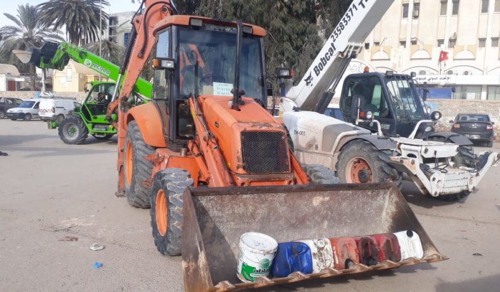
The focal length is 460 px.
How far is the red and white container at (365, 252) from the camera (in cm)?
462.9
